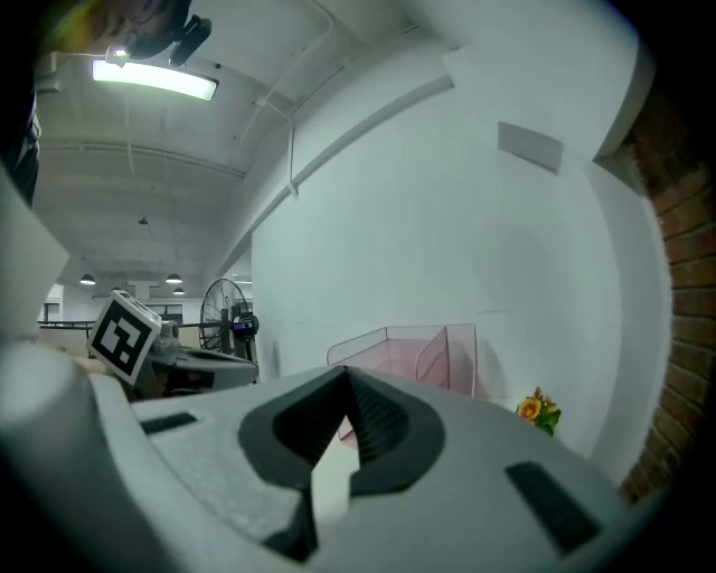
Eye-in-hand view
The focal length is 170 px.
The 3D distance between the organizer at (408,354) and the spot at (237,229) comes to 2.664 m.
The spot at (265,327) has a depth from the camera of 1.483 m.
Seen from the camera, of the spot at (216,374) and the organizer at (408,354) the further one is the organizer at (408,354).
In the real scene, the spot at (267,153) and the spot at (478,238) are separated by 2.342 m, point to point.
